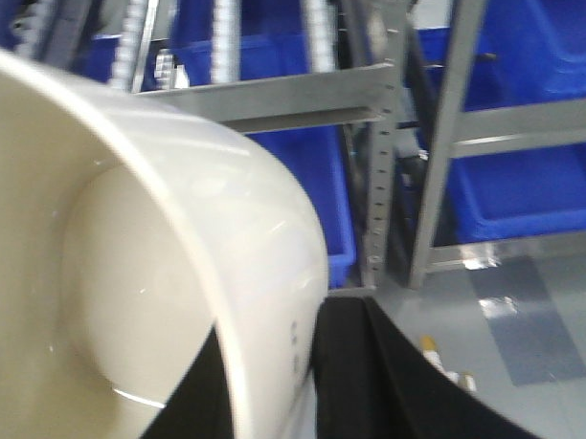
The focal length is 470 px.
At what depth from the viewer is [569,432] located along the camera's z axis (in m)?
1.154

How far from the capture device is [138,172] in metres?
0.077

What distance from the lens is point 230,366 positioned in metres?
0.076

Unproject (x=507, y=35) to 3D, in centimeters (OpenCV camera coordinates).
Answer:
(41.7, -35.9, 92.0)

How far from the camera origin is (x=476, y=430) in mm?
66

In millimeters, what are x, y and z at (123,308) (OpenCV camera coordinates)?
(-60, 32, 172)

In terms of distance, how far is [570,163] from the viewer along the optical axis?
3.994 feet

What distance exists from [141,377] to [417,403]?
0.126 metres

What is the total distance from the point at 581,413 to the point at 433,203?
0.693 metres

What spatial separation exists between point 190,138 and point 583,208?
1.261 meters

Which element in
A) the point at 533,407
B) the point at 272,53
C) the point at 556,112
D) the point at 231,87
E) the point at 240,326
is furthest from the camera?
the point at 533,407

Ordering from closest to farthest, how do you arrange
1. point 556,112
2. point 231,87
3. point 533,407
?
point 231,87, point 556,112, point 533,407

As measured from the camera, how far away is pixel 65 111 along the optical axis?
5.36 inches

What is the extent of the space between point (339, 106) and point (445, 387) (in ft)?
2.007

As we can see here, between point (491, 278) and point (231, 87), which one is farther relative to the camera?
point (491, 278)

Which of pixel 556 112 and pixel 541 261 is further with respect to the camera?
pixel 541 261

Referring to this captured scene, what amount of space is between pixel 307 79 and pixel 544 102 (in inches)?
17.09

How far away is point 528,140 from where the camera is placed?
82.1 centimetres

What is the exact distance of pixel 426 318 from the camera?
3.977 ft

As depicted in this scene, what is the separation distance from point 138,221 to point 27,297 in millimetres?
45

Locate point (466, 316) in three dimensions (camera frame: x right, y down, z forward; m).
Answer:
(0.417, 0.232, 1.152)

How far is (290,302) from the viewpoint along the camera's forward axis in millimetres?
95

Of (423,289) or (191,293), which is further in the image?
(423,289)
